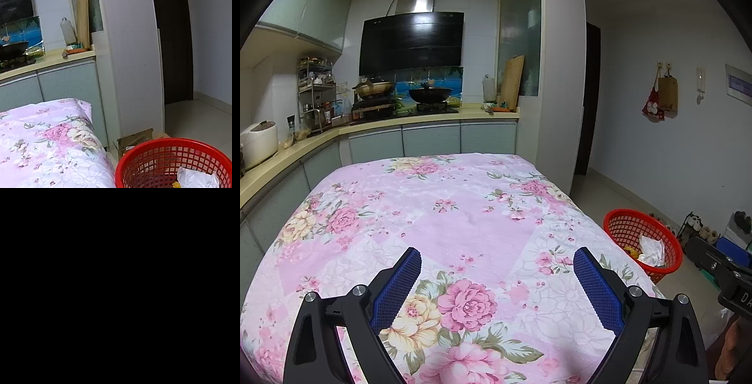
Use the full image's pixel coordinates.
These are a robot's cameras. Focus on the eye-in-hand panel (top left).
[INFO] point 205,2 to the red basket at 172,150 straight line: 211cm.
[INFO] point 212,141-the red basket at 172,150 closer to camera: The red basket at 172,150.
[INFO] distance from point 212,141 to point 115,137: 83cm.
